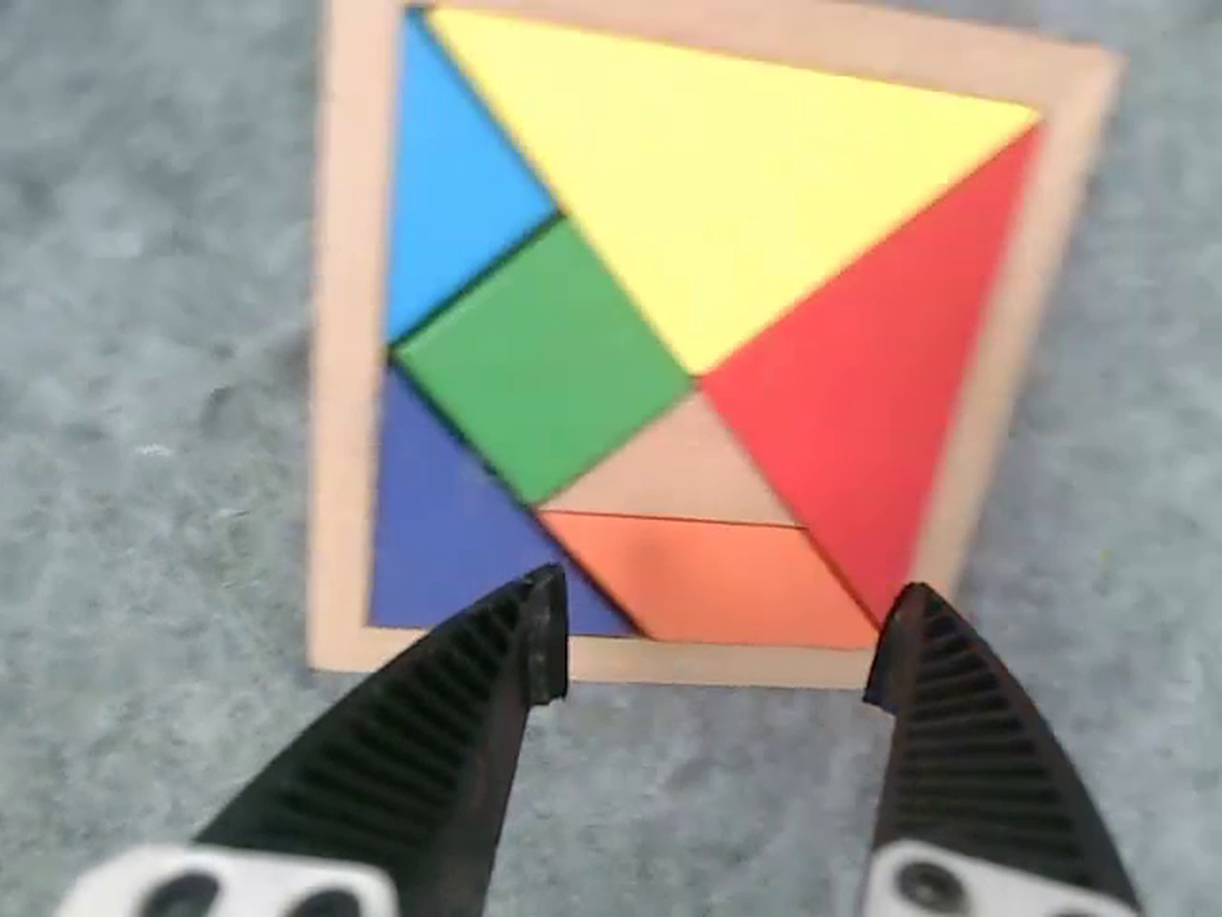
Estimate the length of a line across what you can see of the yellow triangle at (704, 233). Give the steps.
Actual size ≈ 5.3 cm
Endpoints: (682, 362), (735, 59)
Size in the image = sqrt((735 - 682)^2 + (362 - 59)^2) = 308 px
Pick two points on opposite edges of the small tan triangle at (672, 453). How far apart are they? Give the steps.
Actual size ≈ 2.3 cm
Endpoints: (669, 516), (675, 406)
Size in the image = sqrt((675 - 669)^2 + (516 - 406)^2) = 110 px
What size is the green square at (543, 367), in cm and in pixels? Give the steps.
Actual size ≈ 4.0 cm
Endpoints: (462, 432), (629, 301)
Size in the image = sqrt((629 - 462)^2 + (432 - 301)^2) = 212 px
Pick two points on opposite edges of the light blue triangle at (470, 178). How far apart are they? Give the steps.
Actual size ≈ 2.4 cm
Endpoints: (393, 175), (538, 182)
Size in the image = sqrt((538 - 393)^2 + (182 - 175)^2) = 145 px
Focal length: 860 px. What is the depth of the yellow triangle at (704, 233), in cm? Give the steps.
Depth = focal length * actual size / size in the image = 860 * 5.3 / 308 = 14.8 cm
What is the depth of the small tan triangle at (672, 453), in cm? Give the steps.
Depth = focal length * actual size / size in the image = 860 * 2.3 / 110 = 18.0 cm
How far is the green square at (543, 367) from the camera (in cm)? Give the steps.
Depth = focal length * actual size / size in the image = 860 * 4.0 / 212 = 16.2 cm
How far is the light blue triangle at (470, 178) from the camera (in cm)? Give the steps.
Depth = focal length * actual size / size in the image = 860 * 2.4 / 145 = 14.2 cm
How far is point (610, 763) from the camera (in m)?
0.20
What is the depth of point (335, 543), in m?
0.17
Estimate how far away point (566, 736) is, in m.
0.19
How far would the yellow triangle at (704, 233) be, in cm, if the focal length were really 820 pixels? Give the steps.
Depth = focal length * actual size / size in the image = 820 * 5.3 / 308 = 14.1 cm
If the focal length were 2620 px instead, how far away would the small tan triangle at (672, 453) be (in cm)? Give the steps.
Depth = focal length * actual size / size in the image = 2620 * 2.3 / 110 = 54.8 cm
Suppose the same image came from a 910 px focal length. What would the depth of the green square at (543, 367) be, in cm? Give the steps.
Depth = focal length * actual size / size in the image = 910 * 4.0 / 212 = 17.2 cm
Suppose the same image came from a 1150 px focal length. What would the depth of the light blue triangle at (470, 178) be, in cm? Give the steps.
Depth = focal length * actual size / size in the image = 1150 * 2.4 / 145 = 19.0 cm
